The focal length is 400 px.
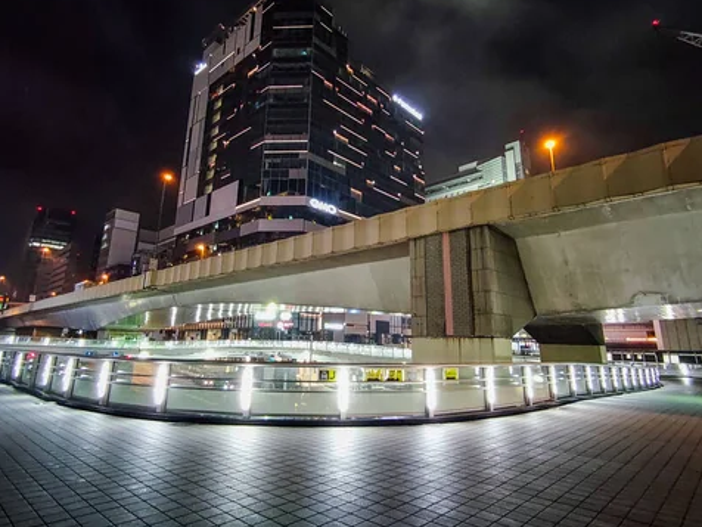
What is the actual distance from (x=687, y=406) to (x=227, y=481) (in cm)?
1725

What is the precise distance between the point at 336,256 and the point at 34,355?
556 inches

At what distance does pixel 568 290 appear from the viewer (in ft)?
60.1

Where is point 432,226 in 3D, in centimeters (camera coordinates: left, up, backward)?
(-376, 174, -1831)

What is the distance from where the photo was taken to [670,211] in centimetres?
1460

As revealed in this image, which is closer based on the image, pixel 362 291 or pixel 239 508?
pixel 239 508

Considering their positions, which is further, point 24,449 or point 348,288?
point 348,288

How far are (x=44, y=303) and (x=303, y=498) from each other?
6554cm

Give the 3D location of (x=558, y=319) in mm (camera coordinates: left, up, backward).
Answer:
(-11468, -3045, -22527)

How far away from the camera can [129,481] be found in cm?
564

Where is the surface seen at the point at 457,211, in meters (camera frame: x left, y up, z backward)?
(-4.73, 2.33, -17.59)

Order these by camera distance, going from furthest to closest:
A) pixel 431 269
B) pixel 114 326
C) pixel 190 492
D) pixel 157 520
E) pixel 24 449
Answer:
pixel 114 326, pixel 431 269, pixel 24 449, pixel 190 492, pixel 157 520

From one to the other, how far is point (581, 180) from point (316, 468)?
13937mm

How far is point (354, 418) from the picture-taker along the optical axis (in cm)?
1043

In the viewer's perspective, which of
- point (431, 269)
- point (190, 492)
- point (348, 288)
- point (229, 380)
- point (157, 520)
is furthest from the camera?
point (348, 288)

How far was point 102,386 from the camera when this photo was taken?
11.2 m

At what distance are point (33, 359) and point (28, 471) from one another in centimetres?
1099

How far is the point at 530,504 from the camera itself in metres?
5.28

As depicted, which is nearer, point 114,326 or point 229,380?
point 229,380

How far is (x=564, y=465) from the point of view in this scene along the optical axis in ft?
23.3

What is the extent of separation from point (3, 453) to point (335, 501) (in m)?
5.74

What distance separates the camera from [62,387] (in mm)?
12470

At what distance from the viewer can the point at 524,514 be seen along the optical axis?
4.94 m
